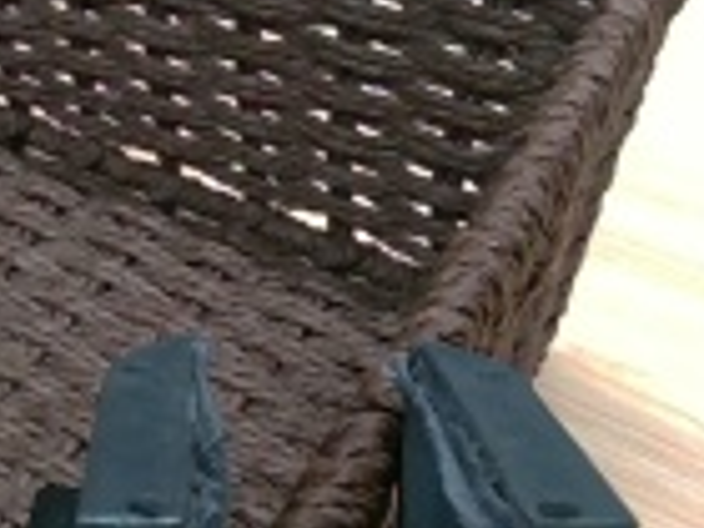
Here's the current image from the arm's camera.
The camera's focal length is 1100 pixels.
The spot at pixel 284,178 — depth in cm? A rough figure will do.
27 cm
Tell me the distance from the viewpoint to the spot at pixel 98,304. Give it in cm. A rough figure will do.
27 cm
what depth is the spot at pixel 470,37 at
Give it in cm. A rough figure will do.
23 cm
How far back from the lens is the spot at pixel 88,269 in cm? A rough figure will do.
27 cm
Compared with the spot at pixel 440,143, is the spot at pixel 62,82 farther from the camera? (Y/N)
Y
